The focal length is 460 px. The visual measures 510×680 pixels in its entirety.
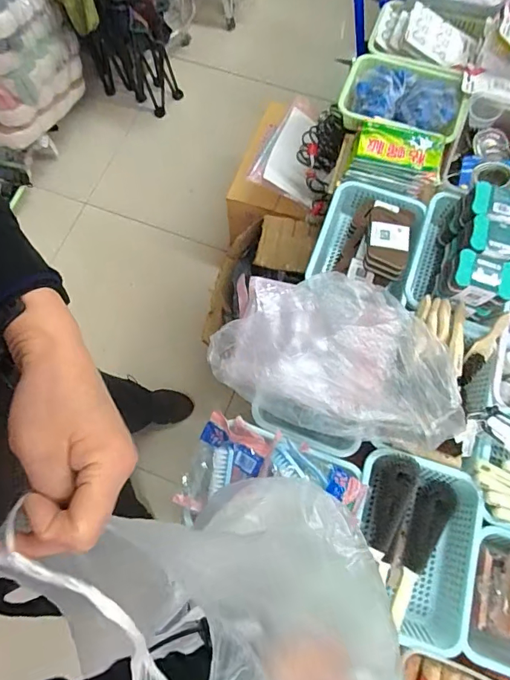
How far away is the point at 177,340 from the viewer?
1.546 m

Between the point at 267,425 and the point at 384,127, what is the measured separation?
2.600 feet

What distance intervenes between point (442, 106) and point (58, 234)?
1313 mm

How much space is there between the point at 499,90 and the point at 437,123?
0.650 ft

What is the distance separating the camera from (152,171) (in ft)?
6.175

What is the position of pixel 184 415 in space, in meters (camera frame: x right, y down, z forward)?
(-0.226, 0.240, 1.450)

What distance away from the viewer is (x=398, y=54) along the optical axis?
1250 mm

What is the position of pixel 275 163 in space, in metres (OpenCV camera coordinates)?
(0.059, -0.530, 1.357)

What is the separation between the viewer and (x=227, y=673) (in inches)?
13.65

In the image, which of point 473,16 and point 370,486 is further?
point 473,16

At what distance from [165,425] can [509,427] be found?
3.068 ft

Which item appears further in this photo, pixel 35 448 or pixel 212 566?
pixel 212 566

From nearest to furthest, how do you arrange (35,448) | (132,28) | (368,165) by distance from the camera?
(35,448) < (368,165) < (132,28)

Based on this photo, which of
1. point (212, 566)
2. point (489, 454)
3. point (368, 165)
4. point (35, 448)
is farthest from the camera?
point (368, 165)

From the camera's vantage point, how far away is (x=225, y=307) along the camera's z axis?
131.8 centimetres

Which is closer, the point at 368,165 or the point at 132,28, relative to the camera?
the point at 368,165

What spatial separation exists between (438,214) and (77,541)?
42.31 inches

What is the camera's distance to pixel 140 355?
4.974 feet

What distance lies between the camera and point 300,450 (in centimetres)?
89.1

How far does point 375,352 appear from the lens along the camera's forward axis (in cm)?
82.7

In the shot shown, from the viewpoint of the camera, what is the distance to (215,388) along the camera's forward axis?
4.829 ft

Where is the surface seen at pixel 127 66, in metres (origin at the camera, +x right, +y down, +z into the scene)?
(-0.551, -1.178, 1.903)

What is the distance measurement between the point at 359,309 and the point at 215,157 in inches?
50.68
